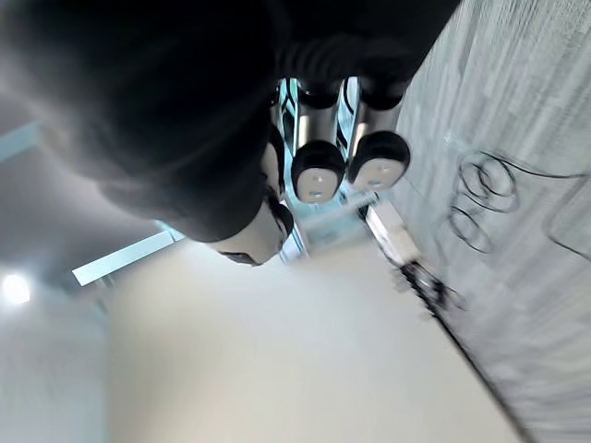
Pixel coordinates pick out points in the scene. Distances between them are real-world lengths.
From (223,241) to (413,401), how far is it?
2.137 meters

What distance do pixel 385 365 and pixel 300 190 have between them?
2.150 metres

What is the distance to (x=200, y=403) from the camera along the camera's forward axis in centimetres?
189.5

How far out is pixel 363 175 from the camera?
114 mm

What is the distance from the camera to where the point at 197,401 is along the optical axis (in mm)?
1908

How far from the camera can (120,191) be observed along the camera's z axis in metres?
0.065

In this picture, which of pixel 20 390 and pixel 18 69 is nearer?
pixel 18 69

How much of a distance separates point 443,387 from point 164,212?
2.250 metres

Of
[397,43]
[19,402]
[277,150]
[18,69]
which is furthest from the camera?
[19,402]

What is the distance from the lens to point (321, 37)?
6.3cm

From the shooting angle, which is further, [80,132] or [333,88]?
[333,88]

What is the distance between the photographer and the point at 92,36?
0.042 meters

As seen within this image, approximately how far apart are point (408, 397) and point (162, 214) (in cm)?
216.2

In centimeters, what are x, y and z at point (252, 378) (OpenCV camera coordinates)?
(-25.1, 103.7, 197.3)

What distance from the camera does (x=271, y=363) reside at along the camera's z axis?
2033mm

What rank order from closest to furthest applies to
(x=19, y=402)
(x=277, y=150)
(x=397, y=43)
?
1. (x=397, y=43)
2. (x=277, y=150)
3. (x=19, y=402)

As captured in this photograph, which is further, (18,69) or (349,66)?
(349,66)

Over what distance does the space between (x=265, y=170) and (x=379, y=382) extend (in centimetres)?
213.2

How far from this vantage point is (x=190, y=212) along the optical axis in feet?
0.244

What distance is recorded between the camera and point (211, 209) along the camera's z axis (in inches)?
2.94

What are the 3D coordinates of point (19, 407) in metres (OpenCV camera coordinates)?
(-1.552, 1.014, 1.566)

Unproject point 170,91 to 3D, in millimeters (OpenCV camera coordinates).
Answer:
(-22, -26, 51)
